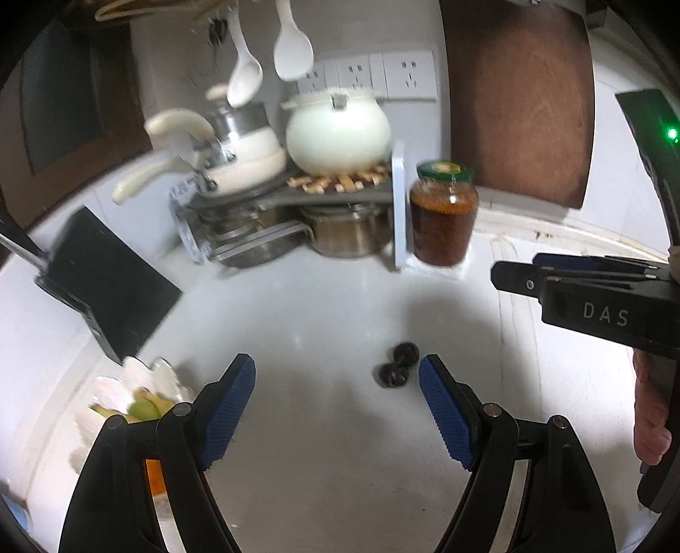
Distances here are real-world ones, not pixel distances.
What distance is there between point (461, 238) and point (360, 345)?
20.4 centimetres

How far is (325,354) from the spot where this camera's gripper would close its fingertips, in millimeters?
161

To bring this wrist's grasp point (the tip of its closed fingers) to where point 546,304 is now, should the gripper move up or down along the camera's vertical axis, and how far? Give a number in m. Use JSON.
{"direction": "up", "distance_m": 0.028}

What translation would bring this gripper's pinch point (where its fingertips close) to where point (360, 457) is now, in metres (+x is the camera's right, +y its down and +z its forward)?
(0.021, 0.113, 0.062)

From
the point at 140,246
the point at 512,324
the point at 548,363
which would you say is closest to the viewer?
the point at 548,363

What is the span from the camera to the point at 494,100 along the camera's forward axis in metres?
0.266

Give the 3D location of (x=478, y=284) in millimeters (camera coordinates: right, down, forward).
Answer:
(201, -5, 335)

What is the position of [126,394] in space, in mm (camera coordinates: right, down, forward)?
(-248, 125, 214)

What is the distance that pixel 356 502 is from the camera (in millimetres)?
161

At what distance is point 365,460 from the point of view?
191 mm

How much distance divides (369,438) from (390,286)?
0.686 feet

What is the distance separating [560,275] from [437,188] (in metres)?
0.246

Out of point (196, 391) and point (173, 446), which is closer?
point (173, 446)

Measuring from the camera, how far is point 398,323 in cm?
30.7

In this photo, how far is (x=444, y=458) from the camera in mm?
178

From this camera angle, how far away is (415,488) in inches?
6.41

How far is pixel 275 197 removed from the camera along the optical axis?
34.1cm

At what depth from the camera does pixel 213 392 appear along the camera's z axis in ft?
0.266

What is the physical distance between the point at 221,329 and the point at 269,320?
72 millimetres

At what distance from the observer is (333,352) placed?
28.7 cm

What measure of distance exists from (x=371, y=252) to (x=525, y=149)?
322mm

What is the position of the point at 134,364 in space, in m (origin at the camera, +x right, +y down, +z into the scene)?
(-0.230, 0.086, 0.221)

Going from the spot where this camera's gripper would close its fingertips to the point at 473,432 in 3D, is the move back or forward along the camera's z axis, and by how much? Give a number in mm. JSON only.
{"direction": "back", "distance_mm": 66}

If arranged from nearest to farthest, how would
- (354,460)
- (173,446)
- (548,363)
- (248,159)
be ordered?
(173,446)
(354,460)
(548,363)
(248,159)

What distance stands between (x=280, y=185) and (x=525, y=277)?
343 mm

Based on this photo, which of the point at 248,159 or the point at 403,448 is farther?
the point at 248,159
